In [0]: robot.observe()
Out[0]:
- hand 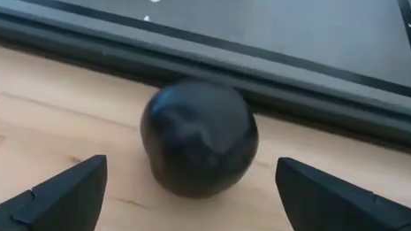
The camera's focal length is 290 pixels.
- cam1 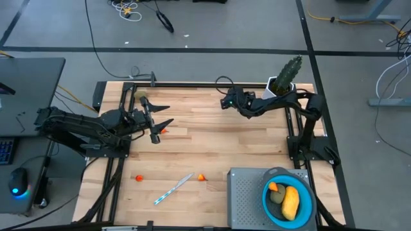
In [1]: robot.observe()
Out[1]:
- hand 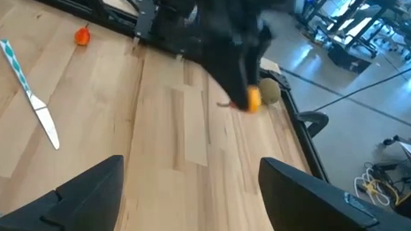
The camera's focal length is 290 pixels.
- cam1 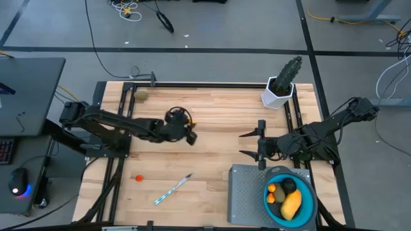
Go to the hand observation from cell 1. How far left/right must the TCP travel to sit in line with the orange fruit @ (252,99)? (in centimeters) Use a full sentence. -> To line the gripper up with the orange fruit @ (252,99), it needs to move 8.4 cm to the right.
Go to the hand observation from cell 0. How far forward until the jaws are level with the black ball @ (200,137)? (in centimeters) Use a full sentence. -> Along the gripper's pointing direction, the black ball @ (200,137) lies ahead of the fingertips by 1.5 cm.
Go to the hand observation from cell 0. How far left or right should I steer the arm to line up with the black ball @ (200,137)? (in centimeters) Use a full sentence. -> To line the gripper up with the black ball @ (200,137), it needs to move 0.2 cm to the right.
